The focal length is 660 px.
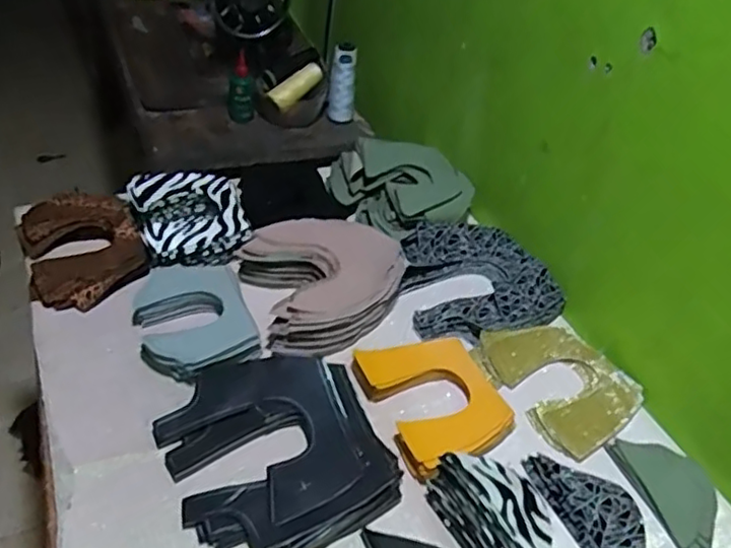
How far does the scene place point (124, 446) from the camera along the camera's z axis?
0.620 metres

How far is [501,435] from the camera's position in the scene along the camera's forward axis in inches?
26.28

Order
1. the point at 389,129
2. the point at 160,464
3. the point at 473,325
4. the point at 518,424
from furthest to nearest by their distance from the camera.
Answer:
the point at 389,129, the point at 473,325, the point at 518,424, the point at 160,464

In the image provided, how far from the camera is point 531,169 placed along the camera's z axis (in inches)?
33.15

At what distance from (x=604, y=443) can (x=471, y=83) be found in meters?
0.511

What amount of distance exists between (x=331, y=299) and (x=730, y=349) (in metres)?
0.395

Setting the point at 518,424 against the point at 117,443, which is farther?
the point at 518,424

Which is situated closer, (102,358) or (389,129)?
(102,358)

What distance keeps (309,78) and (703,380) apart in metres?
0.750

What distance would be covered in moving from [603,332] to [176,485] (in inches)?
19.68

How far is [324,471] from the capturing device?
0.594 metres

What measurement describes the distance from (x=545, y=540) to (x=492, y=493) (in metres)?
0.052

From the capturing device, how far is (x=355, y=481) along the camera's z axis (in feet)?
1.927

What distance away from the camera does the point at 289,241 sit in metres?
0.808

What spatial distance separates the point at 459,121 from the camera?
3.165 ft

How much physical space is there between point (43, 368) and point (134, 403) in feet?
0.365

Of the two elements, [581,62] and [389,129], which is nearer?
[581,62]

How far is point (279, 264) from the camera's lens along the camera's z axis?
0.794 m

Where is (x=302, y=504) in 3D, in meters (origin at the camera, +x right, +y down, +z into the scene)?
(-0.055, 0.200, 0.571)

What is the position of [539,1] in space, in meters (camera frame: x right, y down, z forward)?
(0.202, -0.317, 0.777)

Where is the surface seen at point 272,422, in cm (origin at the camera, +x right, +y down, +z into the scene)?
(-9.1, 14.6, 64.6)

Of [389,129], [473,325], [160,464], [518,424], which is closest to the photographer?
[160,464]

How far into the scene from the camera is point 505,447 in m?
0.666
